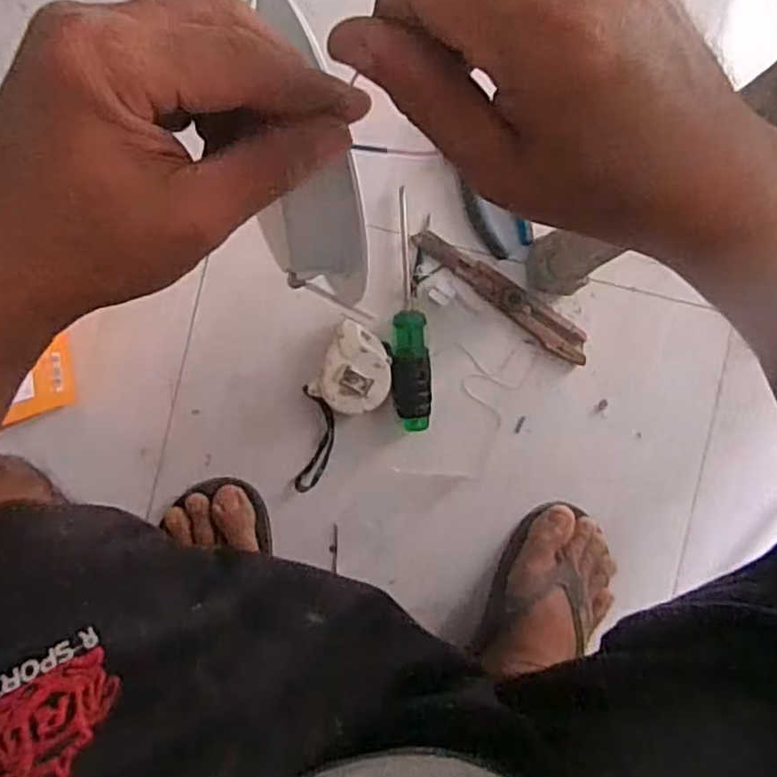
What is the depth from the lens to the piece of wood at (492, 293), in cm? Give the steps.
Edge pixels: (421, 230), (585, 358)
Real span parallel to the image plane ≈ 19.2 cm
Apparent span = √((585 - 421)² + (358 - 230)²) = 208 px
Focal length ≈ 710 px
Distance = focal length · real span / apparent span = 710 · 19.2 / 208 = 65.5 cm
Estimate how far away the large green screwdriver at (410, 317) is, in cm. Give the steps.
Edge pixels: (401, 187), (415, 433)
Real span parallel to the image plane ≈ 22.1 cm
Apparent span = √((415 - 401)² + (433 - 187)²) = 246 px
Distance = focal length · real span / apparent span = 710 · 22.1 / 246 = 63.8 cm
